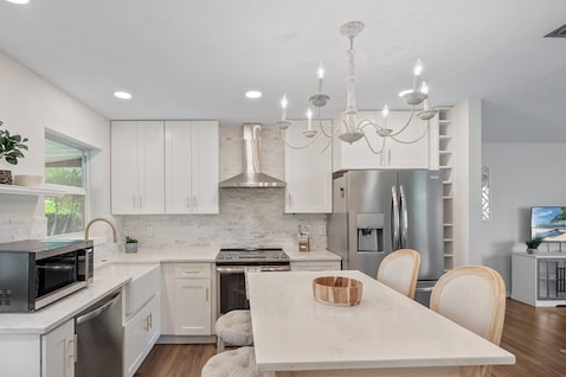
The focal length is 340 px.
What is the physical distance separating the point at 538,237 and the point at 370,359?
582 centimetres

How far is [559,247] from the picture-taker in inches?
226

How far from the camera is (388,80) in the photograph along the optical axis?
2899mm

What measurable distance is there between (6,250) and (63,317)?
17.7 inches

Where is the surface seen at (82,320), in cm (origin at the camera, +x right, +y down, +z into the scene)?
(-110, 72, 169)

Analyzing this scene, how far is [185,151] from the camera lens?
3.85 metres

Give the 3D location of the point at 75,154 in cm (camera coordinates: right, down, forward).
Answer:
(-219, -35, 335)

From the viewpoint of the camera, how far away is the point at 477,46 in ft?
7.87

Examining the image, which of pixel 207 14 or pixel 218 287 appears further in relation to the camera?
pixel 218 287

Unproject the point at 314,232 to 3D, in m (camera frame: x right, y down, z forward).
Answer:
(0.38, 0.57, 4.30)

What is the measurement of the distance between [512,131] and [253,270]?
426 centimetres

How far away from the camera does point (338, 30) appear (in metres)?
2.02

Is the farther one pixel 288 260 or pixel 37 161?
pixel 288 260

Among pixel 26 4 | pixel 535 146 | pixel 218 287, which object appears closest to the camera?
pixel 26 4

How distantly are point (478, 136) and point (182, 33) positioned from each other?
2.95m

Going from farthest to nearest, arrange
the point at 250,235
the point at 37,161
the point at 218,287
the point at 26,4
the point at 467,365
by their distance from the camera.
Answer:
the point at 250,235 > the point at 218,287 > the point at 37,161 > the point at 26,4 > the point at 467,365

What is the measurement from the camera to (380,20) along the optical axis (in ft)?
6.45

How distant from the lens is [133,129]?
381 centimetres

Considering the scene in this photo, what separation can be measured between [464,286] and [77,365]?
2053 mm

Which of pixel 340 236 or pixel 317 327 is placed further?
pixel 340 236

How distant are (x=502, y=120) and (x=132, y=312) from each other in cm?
474

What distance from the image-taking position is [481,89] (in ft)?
10.8

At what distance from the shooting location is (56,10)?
169 centimetres
